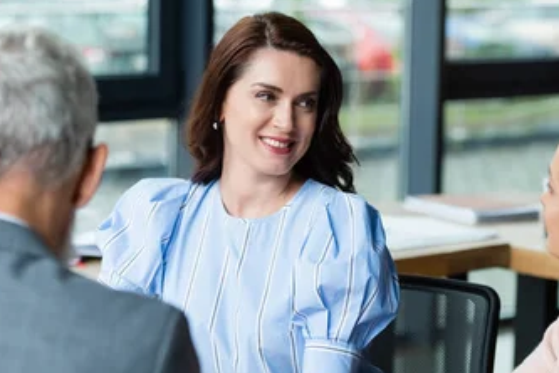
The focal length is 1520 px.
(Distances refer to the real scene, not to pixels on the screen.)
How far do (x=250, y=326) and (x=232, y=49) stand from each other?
510mm

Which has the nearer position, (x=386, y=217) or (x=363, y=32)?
(x=386, y=217)

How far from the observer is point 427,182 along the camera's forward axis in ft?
18.0

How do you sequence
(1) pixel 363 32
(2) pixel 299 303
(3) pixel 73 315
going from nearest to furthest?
(3) pixel 73 315
(2) pixel 299 303
(1) pixel 363 32

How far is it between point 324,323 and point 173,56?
2338 mm

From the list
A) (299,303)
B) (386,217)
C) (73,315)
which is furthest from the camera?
(386,217)

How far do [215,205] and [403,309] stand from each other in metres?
0.41

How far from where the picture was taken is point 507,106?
583 centimetres

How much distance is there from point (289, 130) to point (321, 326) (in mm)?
365

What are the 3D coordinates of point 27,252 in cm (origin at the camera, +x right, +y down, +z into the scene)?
(-23, 6, 140)

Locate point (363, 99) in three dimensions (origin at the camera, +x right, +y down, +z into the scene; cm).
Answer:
(30, -31, 538)

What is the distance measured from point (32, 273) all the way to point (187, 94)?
3422mm

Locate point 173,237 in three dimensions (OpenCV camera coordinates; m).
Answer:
(-0.19, 0.09, 2.77)

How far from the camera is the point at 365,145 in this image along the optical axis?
5.42 m

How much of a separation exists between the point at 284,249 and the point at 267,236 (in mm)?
43

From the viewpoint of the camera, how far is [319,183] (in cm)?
274

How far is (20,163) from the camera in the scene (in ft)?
4.62

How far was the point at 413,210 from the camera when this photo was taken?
4.18 metres

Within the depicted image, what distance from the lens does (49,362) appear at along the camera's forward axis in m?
1.33

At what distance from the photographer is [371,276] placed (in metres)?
2.58

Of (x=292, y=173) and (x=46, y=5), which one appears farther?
(x=46, y=5)

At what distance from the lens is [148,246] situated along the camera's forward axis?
9.01ft
